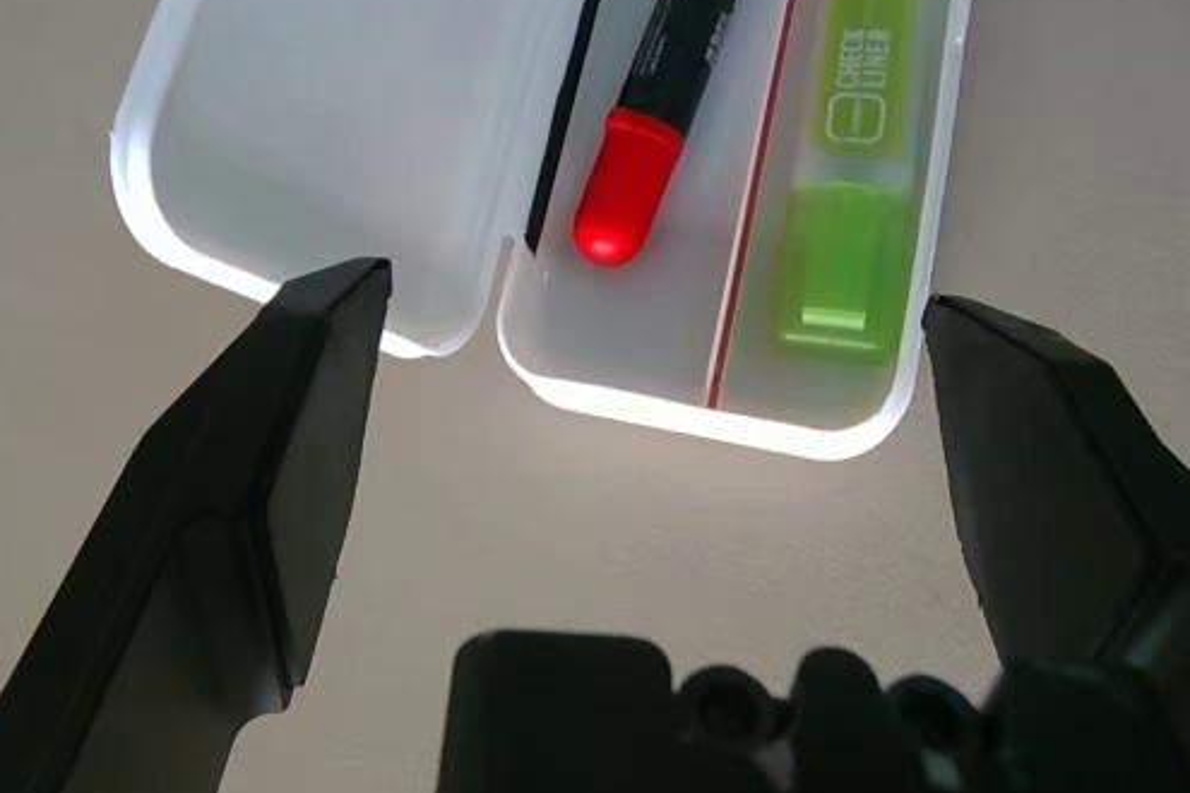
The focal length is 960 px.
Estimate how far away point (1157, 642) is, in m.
0.077
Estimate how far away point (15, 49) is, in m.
0.304
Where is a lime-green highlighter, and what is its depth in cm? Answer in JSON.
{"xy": [847, 246], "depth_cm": 19.4}
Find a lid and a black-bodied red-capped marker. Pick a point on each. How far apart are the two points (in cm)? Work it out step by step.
Lid: pixel (340, 97), depth ~ 17.4 cm
Black-bodied red-capped marker: pixel (650, 121), depth ~ 21.1 cm
Difference across the image ~ 5.9 cm
Depth difference = 21.1 - 17.4 = 3.7 cm
Total distance = sqrt(difference across the image**2 + depth difference**2) = sqrt(5.9**2 + 3.7**2) = 7.0 cm
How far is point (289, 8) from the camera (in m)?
0.161
